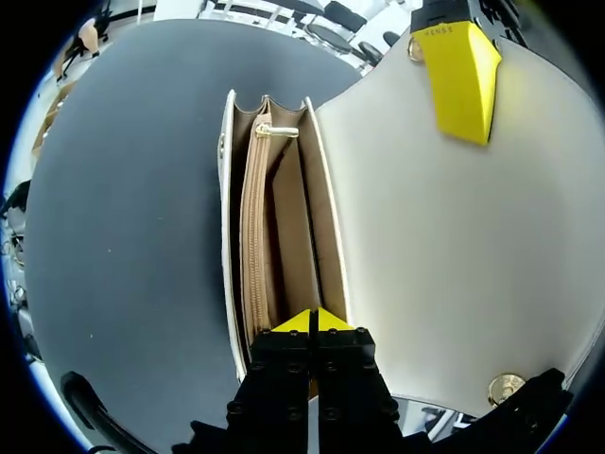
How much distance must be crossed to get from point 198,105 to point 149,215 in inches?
6.35

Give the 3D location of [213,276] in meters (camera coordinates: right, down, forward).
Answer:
(-0.104, 0.043, 0.186)

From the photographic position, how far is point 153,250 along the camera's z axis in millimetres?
154

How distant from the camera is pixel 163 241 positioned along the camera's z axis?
0.161 meters

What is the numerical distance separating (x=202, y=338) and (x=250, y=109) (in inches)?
11.85

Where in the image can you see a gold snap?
(503, 388)

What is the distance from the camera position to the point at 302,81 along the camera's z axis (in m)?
0.308

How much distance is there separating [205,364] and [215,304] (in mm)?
72

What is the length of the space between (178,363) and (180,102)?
319 millimetres

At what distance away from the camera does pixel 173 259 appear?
165mm

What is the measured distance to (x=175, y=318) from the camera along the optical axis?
0.504 ft

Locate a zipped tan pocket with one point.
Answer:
(253, 237)

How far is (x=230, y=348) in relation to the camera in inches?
7.00

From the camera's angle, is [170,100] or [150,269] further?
[170,100]

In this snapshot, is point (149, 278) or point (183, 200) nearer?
point (149, 278)

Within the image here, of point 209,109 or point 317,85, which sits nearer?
point 209,109

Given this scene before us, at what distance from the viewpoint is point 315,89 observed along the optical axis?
12.72 inches

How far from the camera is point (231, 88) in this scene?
0.225 meters

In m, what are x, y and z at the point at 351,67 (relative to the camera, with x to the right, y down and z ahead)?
(0.112, -0.502, 0.436)
